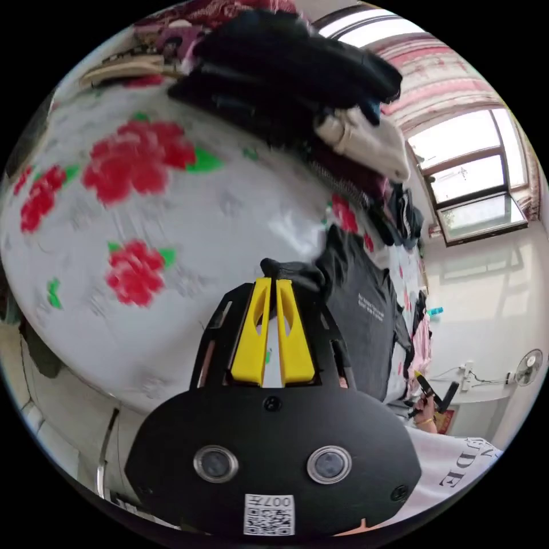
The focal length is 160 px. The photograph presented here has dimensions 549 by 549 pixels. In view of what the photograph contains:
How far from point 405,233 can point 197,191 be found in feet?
2.562

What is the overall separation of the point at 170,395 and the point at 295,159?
26.15 inches

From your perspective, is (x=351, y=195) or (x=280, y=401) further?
(x=351, y=195)

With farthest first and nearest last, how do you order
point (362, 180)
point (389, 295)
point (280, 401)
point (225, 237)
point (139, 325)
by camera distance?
point (389, 295) → point (362, 180) → point (225, 237) → point (139, 325) → point (280, 401)

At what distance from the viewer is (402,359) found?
817 mm

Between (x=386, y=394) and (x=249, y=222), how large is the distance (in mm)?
966

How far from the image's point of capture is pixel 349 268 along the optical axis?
47.1cm

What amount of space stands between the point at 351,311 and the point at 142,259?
0.526 meters

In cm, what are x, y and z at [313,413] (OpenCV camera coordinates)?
(1.2, 4.6, 4.3)

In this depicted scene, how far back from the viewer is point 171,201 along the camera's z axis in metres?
0.225

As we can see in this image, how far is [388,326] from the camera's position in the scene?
623mm

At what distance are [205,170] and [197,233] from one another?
0.142 m

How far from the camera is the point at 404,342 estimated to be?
802mm

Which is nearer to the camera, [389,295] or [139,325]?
[139,325]

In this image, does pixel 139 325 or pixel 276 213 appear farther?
pixel 276 213

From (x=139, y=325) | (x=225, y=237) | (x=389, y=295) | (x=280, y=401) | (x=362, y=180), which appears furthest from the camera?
(x=389, y=295)

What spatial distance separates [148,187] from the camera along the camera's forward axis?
201 mm

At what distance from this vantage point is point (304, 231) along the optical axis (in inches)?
15.72

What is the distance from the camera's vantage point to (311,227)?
41.8cm

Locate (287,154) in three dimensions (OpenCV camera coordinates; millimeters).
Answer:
(35, -397, 423)

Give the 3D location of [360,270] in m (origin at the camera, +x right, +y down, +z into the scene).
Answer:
(0.299, -0.029, 0.530)

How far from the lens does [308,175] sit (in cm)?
46.2

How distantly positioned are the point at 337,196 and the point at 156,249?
60.6 centimetres
